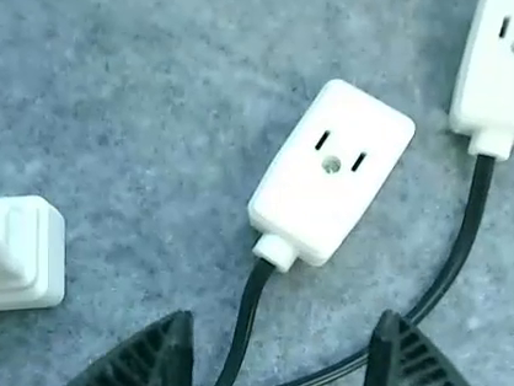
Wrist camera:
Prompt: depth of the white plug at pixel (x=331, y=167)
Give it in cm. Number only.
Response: 16.1

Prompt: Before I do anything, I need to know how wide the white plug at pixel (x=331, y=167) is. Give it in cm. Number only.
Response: 3.0

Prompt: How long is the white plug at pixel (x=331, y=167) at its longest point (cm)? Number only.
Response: 5.7

